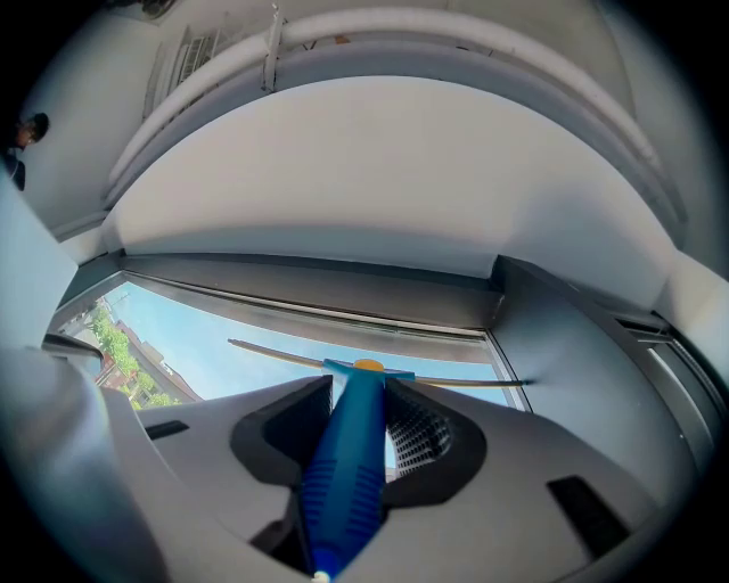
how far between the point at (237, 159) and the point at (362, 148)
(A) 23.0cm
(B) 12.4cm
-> (A)
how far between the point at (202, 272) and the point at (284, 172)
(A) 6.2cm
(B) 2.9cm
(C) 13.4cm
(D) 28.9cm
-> (D)
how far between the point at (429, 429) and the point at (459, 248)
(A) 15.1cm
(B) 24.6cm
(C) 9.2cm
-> (B)
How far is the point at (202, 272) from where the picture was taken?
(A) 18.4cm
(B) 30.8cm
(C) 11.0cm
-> (B)
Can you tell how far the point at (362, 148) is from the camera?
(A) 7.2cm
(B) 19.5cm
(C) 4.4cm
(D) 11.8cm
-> (B)
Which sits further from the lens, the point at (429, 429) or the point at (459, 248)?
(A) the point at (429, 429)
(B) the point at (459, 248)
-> (B)
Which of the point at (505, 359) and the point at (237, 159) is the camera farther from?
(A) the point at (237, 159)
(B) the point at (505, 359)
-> (A)
